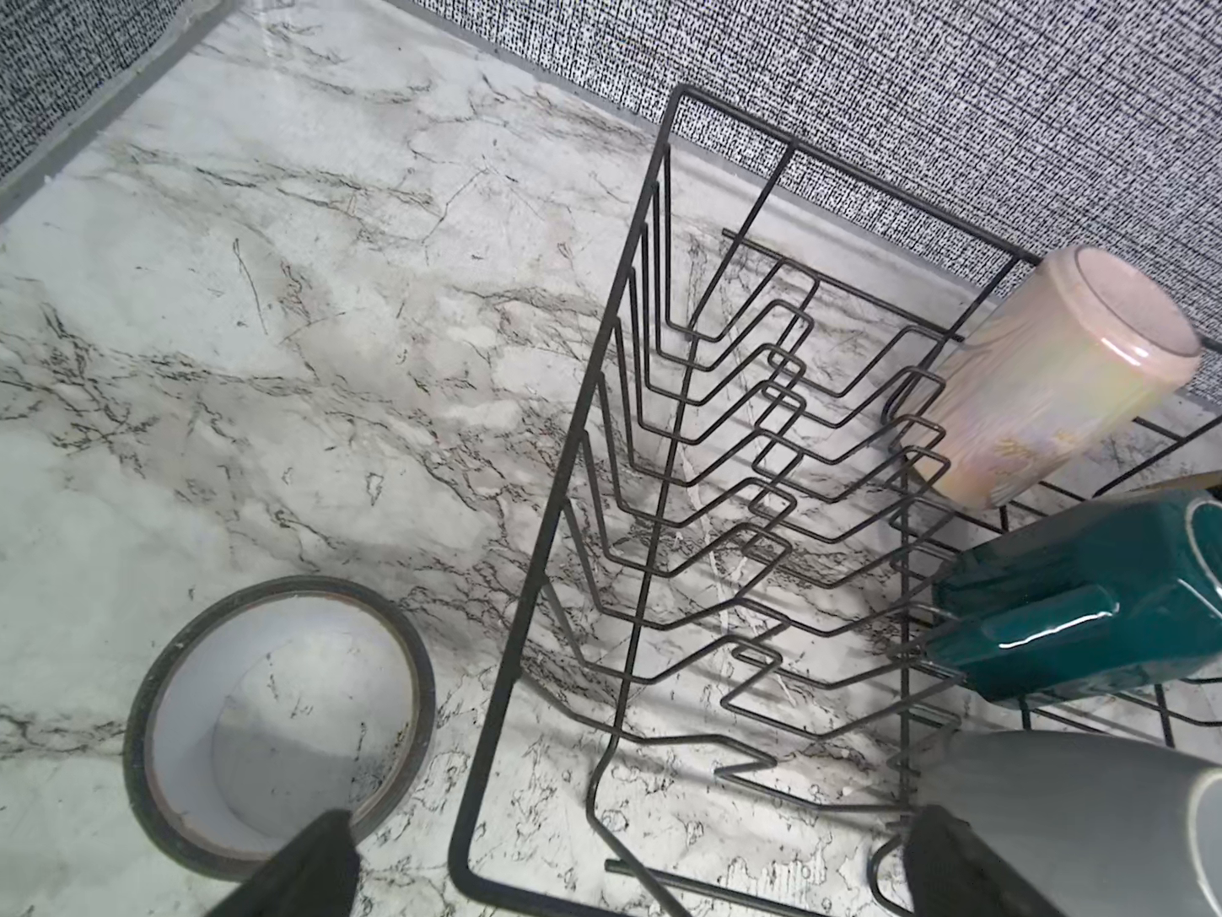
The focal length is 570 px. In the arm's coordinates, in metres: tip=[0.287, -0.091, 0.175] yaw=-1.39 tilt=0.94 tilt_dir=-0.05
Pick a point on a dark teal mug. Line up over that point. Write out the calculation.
Dark teal mug: at (1100, 602)
Where the gripper would land: (501, 812)
Error right in the image ≈ 0.221 m
Error up in the image ≈ 0.073 m
Image right, in the arm's axes = (cos(yaw), sin(yaw)) = (cos(-1.39), sin(-1.39)) = (0.180, -0.984)
Image up, in the arm's axes = (-sin(yaw), cos(yaw)) = (0.984, 0.180)
Move = error right × image right + error up × image up = 0.221 × (0.180, -0.984) + 0.073 × (0.984, 0.180) = (0.112, -0.204) m
New position = tip + move = (0.287, -0.091) + (0.112, -0.204) = (0.399, -0.295) m
Length of the move = √(0.112² + (-0.204)²) = 0.233 m
Lined up to begin with (within 0.02 m)? 0.233 ≥ 0.02, so no
